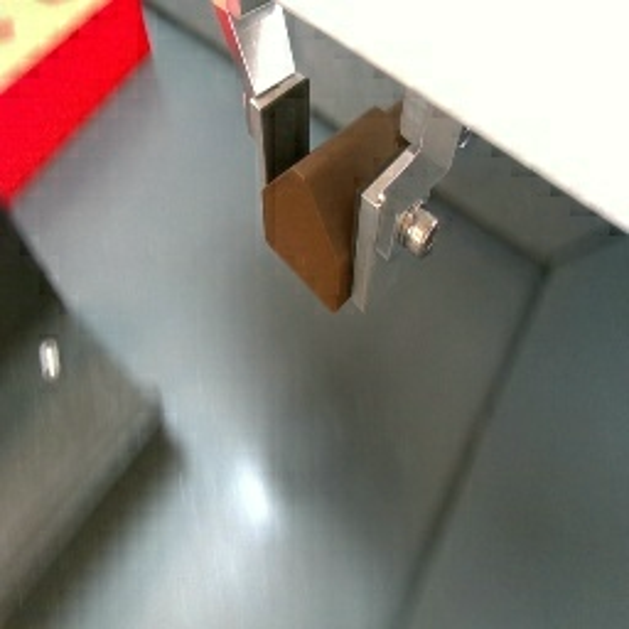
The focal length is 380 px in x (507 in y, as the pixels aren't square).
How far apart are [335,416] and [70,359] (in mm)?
146

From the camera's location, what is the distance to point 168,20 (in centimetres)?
37.9

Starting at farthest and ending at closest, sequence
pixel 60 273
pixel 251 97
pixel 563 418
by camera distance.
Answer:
pixel 60 273 > pixel 563 418 > pixel 251 97

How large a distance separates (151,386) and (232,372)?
4.4cm

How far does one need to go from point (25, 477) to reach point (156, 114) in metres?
0.227

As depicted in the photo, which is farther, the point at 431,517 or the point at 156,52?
the point at 156,52

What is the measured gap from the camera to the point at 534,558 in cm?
14.2

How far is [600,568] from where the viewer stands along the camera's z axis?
0.129m

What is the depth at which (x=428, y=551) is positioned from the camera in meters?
0.177

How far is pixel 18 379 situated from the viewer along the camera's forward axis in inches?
7.93

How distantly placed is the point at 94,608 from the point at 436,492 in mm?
161

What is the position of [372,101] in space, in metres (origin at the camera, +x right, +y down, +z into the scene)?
(0.048, -0.119, 0.285)

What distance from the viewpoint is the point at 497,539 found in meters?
0.155

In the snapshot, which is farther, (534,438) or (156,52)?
(156,52)

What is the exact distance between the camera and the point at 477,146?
25.4 centimetres

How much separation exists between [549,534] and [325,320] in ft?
0.436

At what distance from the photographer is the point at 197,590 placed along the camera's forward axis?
0.551 ft

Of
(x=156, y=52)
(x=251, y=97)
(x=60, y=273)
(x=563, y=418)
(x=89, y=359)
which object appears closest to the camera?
(x=251, y=97)

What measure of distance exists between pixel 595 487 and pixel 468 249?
0.140 metres

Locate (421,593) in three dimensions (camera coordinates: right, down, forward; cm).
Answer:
(4.8, 8.8, 15.9)

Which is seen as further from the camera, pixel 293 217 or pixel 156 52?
pixel 156 52

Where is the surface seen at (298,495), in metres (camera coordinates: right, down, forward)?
(-0.004, 0.066, 0.187)

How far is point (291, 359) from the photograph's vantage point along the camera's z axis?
219 mm
